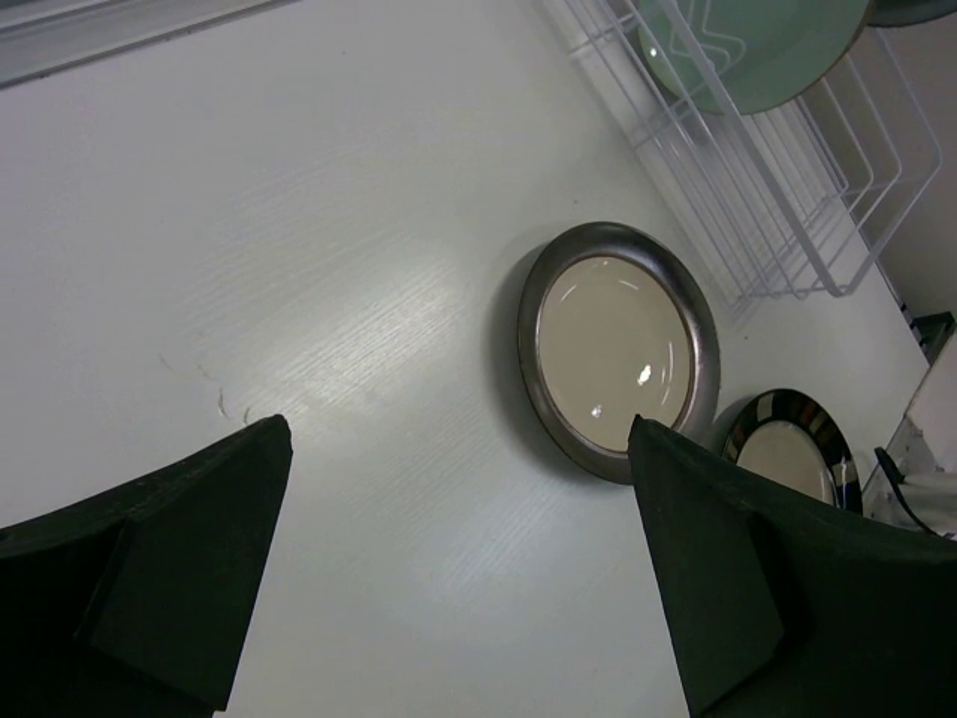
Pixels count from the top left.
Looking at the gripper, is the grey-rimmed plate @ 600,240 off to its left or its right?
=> right
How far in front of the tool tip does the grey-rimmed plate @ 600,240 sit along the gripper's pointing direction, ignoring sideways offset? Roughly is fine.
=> roughly 0.31 meters
